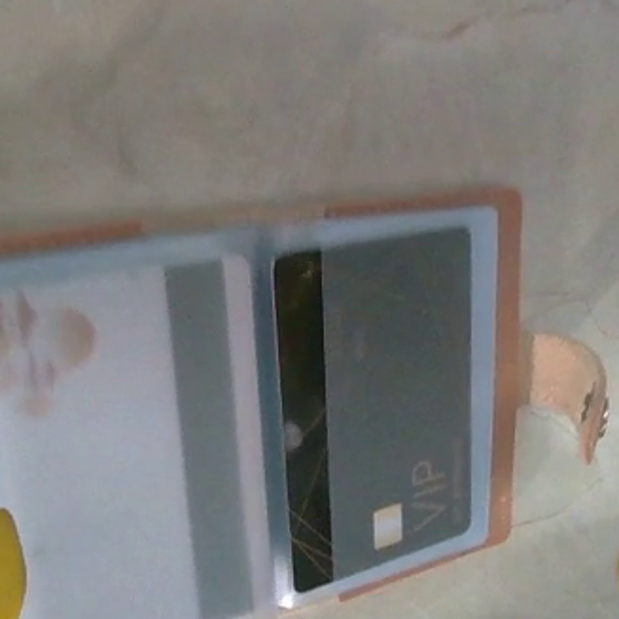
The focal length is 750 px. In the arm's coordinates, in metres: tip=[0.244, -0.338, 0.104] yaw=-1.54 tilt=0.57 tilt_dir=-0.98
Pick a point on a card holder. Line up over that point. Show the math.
Card holder: pixel (233, 417)
Going straight down, the gripper lands at: (153, 386)
Offset right in the picture ≈ 0.018 m
Offset up in the picture ≈ -0.010 m
Picture right, in the arm's axes = (cos(yaw), sin(yaw)) = (cos(-1.54), sin(-1.54)) = (0.031, -1.000)
Picture up, in the arm's axes = (-sin(yaw), cos(yaw)) = (1.000, 0.031)
Move = offset right × picture right + offset up × picture up = 0.018 × (0.031, -1.000) + (-0.010) × (1.000, 0.031) = (-0.009, -0.018) m
Target = tip + move = (0.244, -0.338) + (-0.009, -0.018) = (0.235, -0.356) m
Length of the move = √((-0.009)² + (-0.018)²) = 0.02012 m
Lined up already (within 0.02 m)? 0.02012 ≥ 0.02, so no
